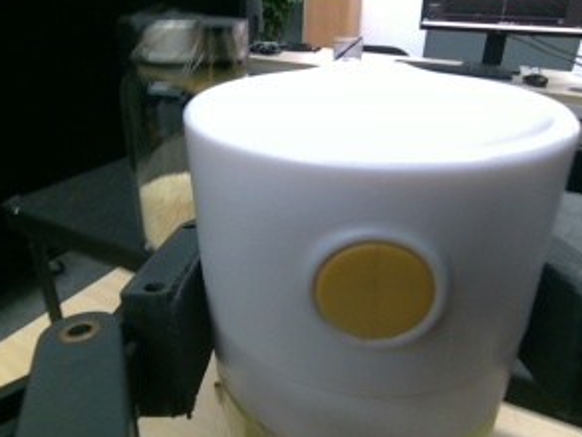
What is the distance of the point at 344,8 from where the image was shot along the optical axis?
416.3 cm

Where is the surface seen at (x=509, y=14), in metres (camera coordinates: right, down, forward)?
(0.804, -0.748, 1.520)

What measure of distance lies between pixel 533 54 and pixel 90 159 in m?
1.748

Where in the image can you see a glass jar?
(179, 128)

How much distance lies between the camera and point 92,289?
1.796 ft

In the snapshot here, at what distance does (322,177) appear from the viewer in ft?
0.165

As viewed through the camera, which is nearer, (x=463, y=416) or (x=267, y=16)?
(x=463, y=416)

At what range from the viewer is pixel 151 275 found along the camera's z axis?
7.5 cm

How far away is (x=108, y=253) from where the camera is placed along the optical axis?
23.0cm

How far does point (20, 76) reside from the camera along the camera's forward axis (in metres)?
1.238

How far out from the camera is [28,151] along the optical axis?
131.0 centimetres

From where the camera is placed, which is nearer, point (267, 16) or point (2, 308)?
point (2, 308)

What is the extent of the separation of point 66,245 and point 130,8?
1.389 meters

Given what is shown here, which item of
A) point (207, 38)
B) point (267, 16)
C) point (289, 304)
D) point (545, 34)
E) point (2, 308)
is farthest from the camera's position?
point (267, 16)

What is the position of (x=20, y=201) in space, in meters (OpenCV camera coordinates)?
(-0.160, -0.010, 0.265)

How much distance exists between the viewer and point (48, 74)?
1.303 metres

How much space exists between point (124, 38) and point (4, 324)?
4.568ft
